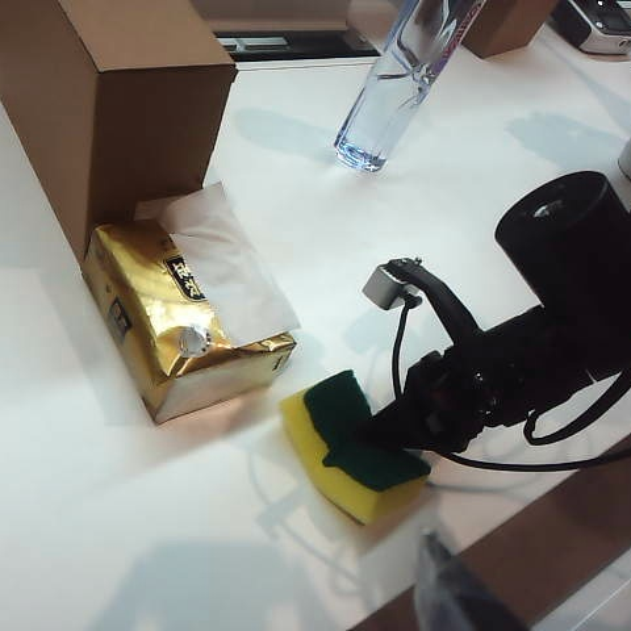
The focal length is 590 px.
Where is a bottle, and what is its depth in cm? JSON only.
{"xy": [430, 29], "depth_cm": 53.7}
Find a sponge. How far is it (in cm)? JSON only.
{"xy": [368, 480], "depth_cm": 38.8}
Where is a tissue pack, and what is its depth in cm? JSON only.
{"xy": [184, 362], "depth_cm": 37.1}
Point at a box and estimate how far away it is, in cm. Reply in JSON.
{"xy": [115, 88], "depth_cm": 34.3}
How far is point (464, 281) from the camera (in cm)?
59.3
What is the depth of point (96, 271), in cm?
42.7
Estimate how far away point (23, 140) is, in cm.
51.7
